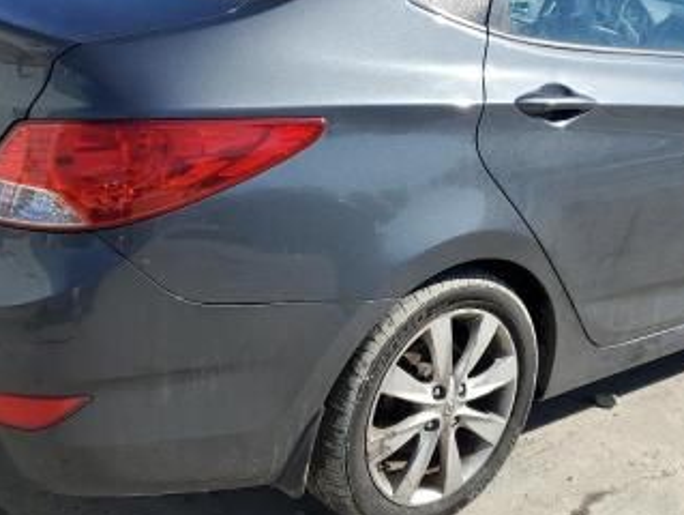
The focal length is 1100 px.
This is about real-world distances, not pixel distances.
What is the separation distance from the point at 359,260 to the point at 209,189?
36 cm

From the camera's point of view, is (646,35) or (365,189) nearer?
(365,189)

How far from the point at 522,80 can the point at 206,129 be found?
0.82m

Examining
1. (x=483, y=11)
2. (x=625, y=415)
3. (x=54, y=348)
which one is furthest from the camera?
(x=625, y=415)

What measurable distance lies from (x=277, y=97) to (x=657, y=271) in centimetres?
134

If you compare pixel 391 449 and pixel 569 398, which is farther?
pixel 569 398

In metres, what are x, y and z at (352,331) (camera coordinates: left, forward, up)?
(-0.02, 2.32, -0.15)

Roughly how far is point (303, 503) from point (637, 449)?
1.02 metres

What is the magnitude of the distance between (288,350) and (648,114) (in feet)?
3.86

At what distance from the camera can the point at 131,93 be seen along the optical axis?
6.68 ft

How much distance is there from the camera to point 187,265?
82.4 inches

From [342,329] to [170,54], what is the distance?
659 mm

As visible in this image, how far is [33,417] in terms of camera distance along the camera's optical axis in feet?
7.05

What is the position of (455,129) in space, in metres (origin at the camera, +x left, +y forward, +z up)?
(-0.25, 2.38, 0.28)

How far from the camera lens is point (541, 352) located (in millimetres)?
2891

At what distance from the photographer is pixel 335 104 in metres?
2.21

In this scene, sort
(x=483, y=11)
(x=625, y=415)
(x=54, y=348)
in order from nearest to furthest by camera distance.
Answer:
(x=54, y=348)
(x=483, y=11)
(x=625, y=415)

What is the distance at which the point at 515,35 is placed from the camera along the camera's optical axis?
8.40ft

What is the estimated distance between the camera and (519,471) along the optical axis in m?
3.04

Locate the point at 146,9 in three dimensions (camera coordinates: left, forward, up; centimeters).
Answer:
(40, 225, 51)

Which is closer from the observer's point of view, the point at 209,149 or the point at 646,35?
the point at 209,149

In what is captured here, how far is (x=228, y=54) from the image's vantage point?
7.03 feet

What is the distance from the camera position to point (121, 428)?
7.14 feet
